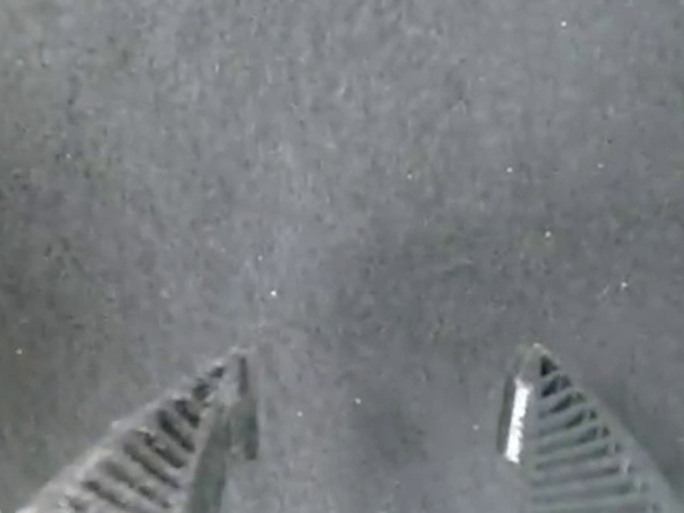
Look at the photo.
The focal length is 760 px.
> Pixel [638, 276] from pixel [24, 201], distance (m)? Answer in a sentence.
The straight-line distance between pixel [638, 276] and pixel [24, 201] is 0.12 m.
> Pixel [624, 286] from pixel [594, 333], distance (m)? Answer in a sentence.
The straight-line distance between pixel [624, 286] and pixel [594, 333] is 0.01 m.
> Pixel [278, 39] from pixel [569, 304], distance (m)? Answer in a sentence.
The straight-line distance between pixel [278, 39] and pixel [569, 304] is 0.08 m.
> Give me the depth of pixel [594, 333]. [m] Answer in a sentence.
The camera sees pixel [594, 333] at a depth of 0.15 m.
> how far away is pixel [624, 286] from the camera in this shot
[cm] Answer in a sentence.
The z-distance from the camera to pixel [624, 286] is 15 cm.
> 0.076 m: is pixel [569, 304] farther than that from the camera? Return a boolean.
True
